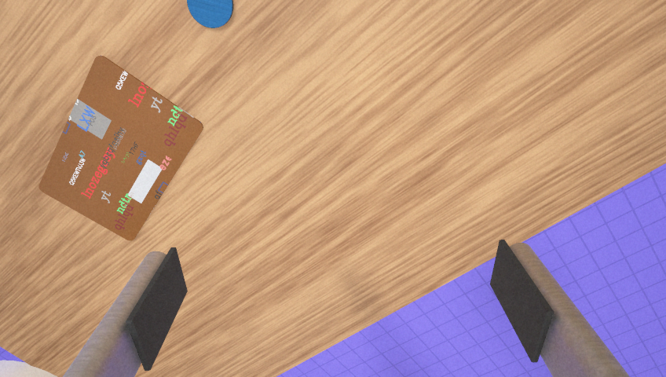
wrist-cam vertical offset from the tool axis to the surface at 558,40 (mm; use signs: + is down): -39
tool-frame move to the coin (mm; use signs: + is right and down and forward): -51, -50, +101
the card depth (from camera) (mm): 189
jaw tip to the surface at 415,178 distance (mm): 108
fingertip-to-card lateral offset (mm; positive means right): -107
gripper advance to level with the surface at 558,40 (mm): 96
